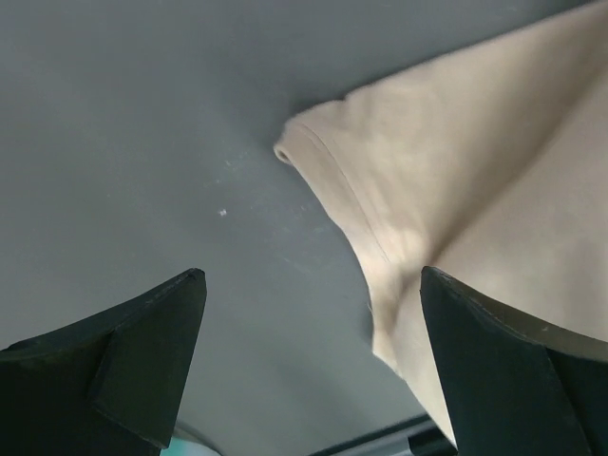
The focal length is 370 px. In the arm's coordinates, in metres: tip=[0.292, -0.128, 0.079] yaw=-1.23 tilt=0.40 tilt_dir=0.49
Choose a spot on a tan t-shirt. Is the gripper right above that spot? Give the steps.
Tan t-shirt: at (474, 142)
Going straight down, the gripper lands at: (319, 211)
Error right in the image ≈ 0.075 m
Error up in the image ≈ 0.039 m
Image right, in the arm's axes = (cos(yaw), sin(yaw)) = (cos(-1.23), sin(-1.23)) = (0.334, -0.942)
Image up, in the arm's axes = (-sin(yaw), cos(yaw)) = (0.942, 0.334)
Move = error right × image right + error up × image up = 0.075 × (0.334, -0.942) + 0.039 × (0.942, 0.334) = (0.062, -0.058) m
Goal = tip + move = (0.292, -0.128) + (0.062, -0.058) = (0.354, -0.186) m
Length of the move = √(0.062² + (-0.058)²) = 0.085 m
Lined up (within 0.02 m)? 0.085 ≥ 0.02, so no
